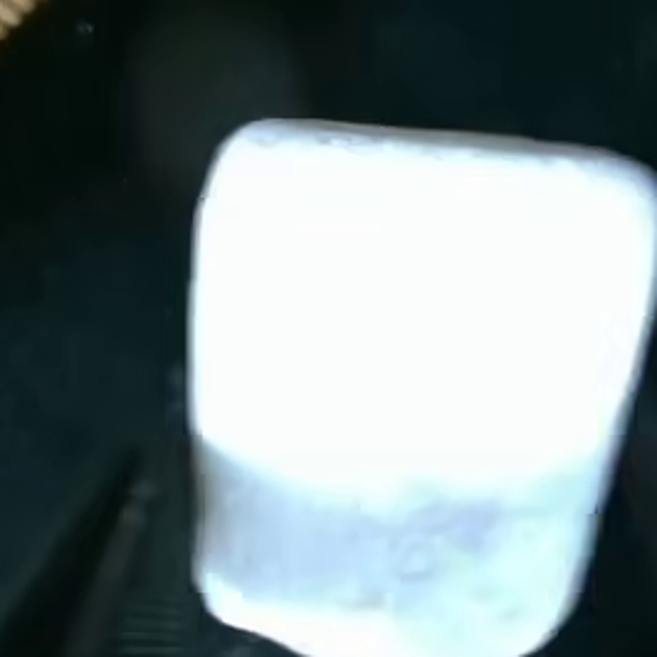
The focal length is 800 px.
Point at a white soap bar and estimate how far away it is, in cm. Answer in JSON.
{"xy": [423, 285], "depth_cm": 10.0}
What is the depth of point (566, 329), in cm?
10.1
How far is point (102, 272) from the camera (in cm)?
12.7
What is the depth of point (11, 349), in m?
0.135
